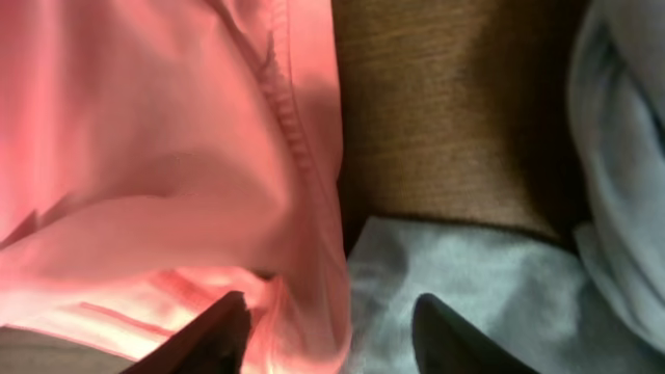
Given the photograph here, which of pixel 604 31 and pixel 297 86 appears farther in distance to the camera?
pixel 297 86

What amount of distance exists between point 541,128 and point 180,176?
116 millimetres

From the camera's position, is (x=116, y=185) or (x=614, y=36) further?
(x=116, y=185)

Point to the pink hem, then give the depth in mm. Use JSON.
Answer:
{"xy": [302, 208], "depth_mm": 108}

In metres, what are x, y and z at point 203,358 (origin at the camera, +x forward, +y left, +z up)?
(0.064, 0.024, -0.033)

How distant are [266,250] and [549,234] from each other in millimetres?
88

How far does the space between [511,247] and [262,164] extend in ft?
0.264

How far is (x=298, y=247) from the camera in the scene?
108 millimetres

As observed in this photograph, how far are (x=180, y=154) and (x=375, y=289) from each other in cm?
8.1

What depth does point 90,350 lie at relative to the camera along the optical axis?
0.466 ft

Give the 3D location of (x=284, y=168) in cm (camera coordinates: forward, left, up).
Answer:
(10.6, 1.4, 0.5)

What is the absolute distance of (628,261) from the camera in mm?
67

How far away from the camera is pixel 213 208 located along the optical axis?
114 mm

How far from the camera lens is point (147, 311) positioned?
0.126m

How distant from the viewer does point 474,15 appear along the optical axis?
0.320 feet

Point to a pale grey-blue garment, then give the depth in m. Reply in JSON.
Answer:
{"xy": [457, 290], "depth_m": 0.106}

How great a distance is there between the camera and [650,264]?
0.062 m

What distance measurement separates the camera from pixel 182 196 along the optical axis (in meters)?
0.117
